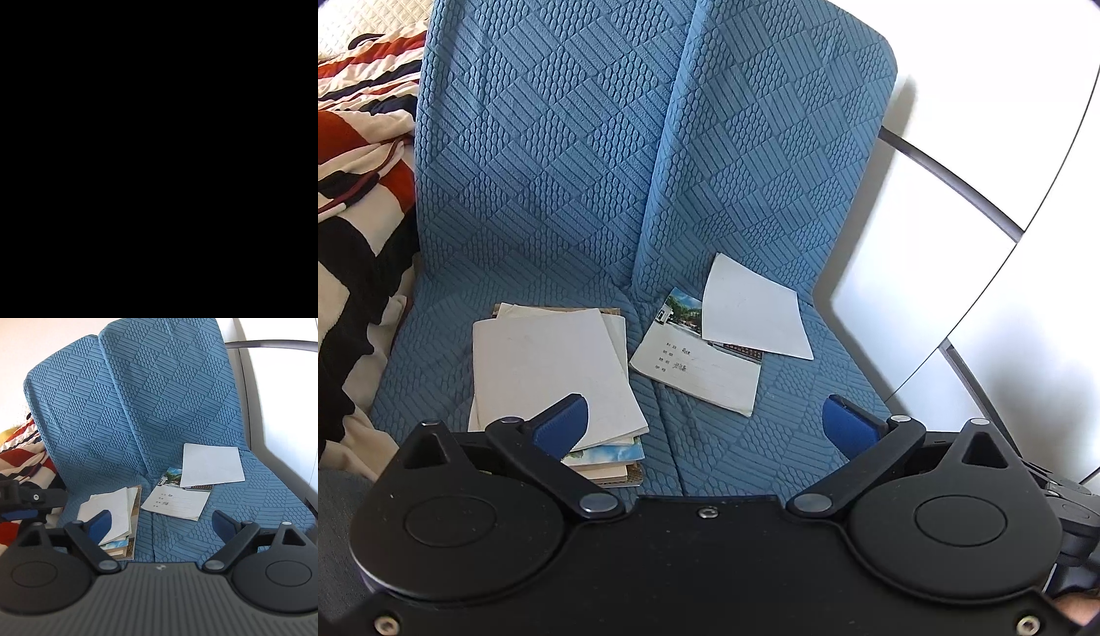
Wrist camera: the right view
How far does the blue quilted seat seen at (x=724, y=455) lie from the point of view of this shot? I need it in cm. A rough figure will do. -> 40 centimeters
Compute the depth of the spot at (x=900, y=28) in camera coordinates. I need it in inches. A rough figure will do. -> 20 inches
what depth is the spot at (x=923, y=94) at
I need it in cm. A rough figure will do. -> 51 centimeters
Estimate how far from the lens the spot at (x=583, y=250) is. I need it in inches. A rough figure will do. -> 21 inches
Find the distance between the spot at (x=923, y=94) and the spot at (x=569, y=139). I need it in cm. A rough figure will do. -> 62 centimeters
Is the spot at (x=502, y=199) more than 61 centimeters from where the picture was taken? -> no
